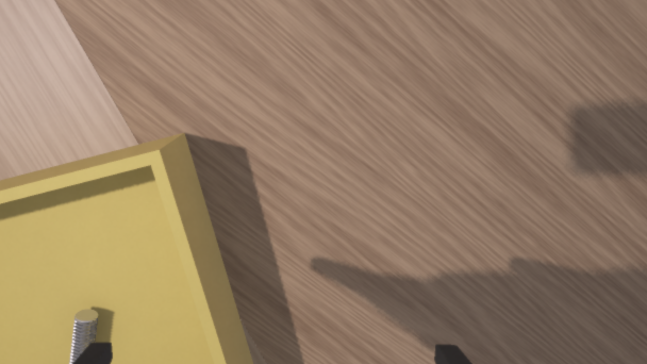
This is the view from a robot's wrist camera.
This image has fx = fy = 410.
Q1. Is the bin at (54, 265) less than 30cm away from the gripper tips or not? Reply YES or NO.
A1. YES

